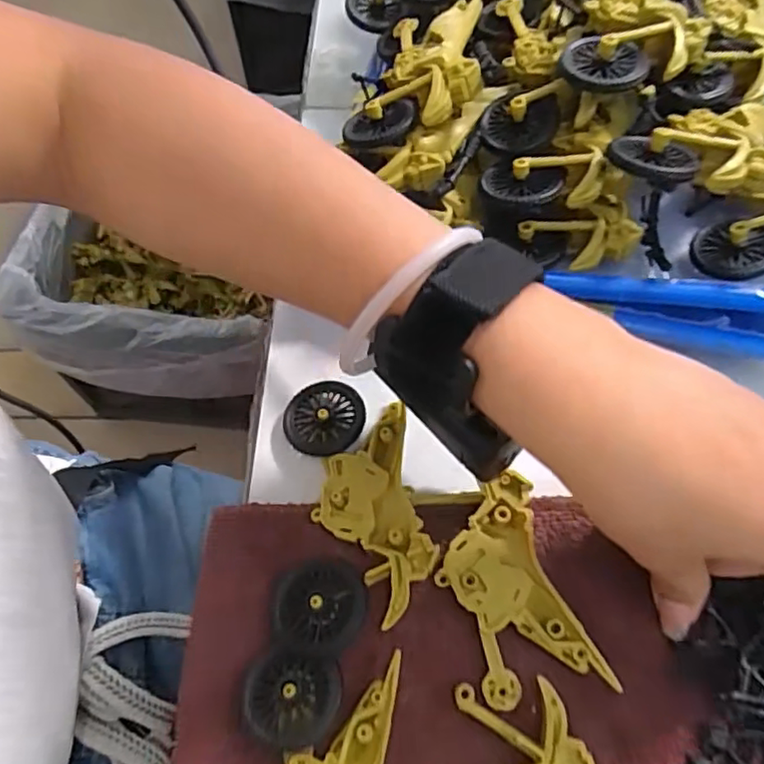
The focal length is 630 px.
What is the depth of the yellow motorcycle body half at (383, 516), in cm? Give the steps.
Endpoints: (398, 403), (383, 629)
True size ≈ 9.6 cm
Size in the image = √((398 - 383)² + (629 - 403)²) = 226 px
Depth = focal length · true size / size in the image = 630 · 9.6 / 226 = 26.8 cm
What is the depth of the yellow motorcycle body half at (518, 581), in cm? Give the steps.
Endpoints: (513, 471), (612, 688)
True size ≈ 9.6 cm
Size in the image = √((612 - 513)² + (688 - 471)²) = 239 px
Depth = focal length · true size / size in the image = 630 · 9.6 / 239 = 25.3 cm
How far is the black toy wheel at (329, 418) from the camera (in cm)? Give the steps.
Endpoints: (282, 418), (366, 418)
True size ≈ 3.9 cm
Size in the image = 366 - 282 = 84 px
Depth = focal length · true size / size in the image = 630 · 3.9 / 84 = 29.2 cm
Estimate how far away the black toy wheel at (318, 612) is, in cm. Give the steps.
Endpoints: (271, 605), (367, 605)
True size ≈ 3.8 cm
Size in the image = 367 - 271 = 96 px
Depth = focal length · true size / size in the image = 630 · 3.8 / 96 = 24.9 cm
